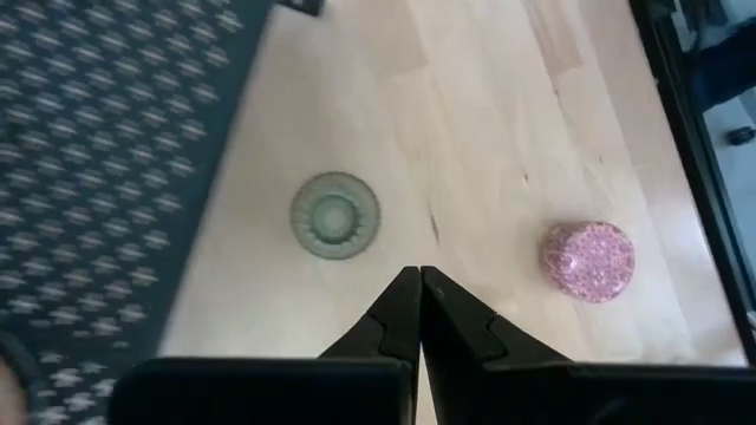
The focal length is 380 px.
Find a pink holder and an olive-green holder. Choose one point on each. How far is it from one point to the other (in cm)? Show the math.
Pink holder: pixel (590, 260), depth ≈ 29.8 cm
Olive-green holder: pixel (337, 213), depth ≈ 30.0 cm
Difference in the image plane ≈ 20.2 cm
Depth difference = 30.0 − 29.8 = 0.2 cm
Distance = √(difference in the image plane² + depth difference²) = √(20.2² + 0.2²) = 20.2 cm
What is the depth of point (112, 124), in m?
0.156
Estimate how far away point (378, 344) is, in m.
0.062
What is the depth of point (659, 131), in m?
0.343
